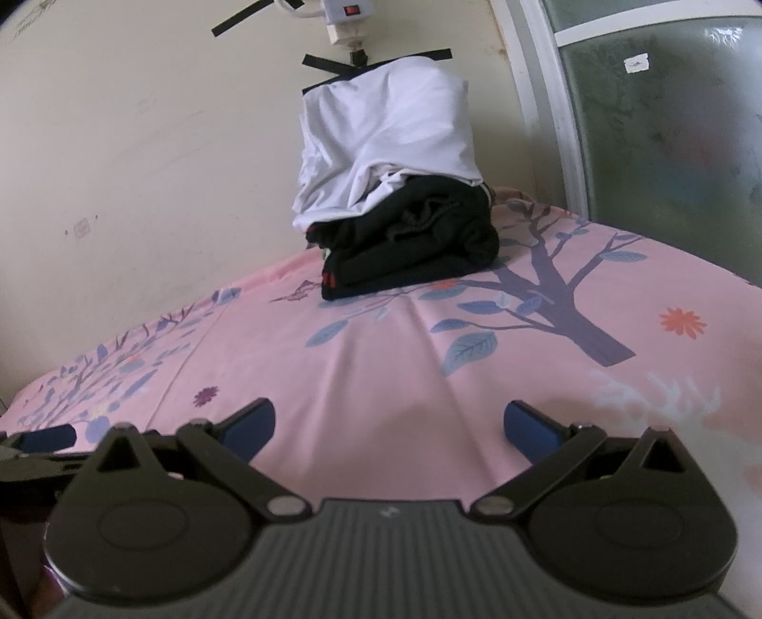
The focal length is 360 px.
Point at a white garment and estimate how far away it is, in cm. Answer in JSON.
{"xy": [387, 125], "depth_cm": 26.9}
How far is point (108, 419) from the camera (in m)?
0.249
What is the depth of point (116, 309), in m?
0.422
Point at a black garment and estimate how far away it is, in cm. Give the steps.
Pixel: (432, 231)
Endpoints: (394, 192), (411, 285)
Apparent span = √((411 - 394)² + (285 - 192)²) = 95 px
Real span ≈ 7.9 cm
Distance from the camera = focal length · real span / apparent span = 360 · 7.9 / 95 = 29.9 cm
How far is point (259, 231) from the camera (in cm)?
43.1
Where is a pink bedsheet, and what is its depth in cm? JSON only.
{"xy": [609, 327], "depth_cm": 18.3}
